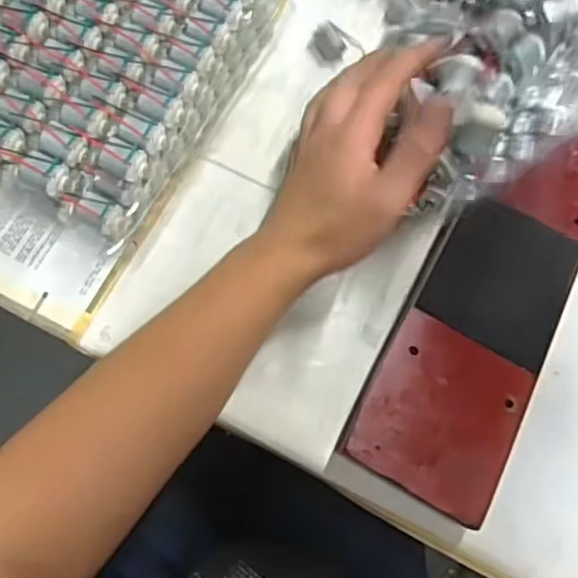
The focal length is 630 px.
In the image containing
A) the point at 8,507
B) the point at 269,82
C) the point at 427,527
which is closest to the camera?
the point at 8,507

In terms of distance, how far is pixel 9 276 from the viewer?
0.393 metres

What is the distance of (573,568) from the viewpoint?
1.304ft

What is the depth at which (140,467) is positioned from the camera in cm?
33.3

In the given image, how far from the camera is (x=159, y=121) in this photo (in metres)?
0.379

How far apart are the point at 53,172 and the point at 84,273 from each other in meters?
0.080

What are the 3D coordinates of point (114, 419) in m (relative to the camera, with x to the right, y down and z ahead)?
(-0.091, 0.068, 0.320)

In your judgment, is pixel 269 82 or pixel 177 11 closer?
pixel 177 11

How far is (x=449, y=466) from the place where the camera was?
384 millimetres

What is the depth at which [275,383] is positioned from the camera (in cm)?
40.4

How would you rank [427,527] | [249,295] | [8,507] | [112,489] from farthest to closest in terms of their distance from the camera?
[427,527] → [249,295] → [112,489] → [8,507]

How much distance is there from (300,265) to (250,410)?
0.100m

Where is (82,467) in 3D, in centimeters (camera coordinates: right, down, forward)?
(-10.4, 9.0, 30.8)

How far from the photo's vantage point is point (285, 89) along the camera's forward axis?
0.488 meters

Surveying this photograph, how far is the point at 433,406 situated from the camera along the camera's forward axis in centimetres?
39.6

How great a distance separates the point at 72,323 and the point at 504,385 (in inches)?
10.47

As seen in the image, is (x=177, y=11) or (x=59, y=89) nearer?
(x=59, y=89)

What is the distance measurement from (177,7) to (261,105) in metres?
0.099

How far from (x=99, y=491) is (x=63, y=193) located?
17.1cm

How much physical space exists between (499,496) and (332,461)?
93mm

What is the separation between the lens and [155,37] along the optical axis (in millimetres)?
395

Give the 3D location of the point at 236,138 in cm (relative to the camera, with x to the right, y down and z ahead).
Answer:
(-4.0, -11.0, 46.2)

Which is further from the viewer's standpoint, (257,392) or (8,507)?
(257,392)
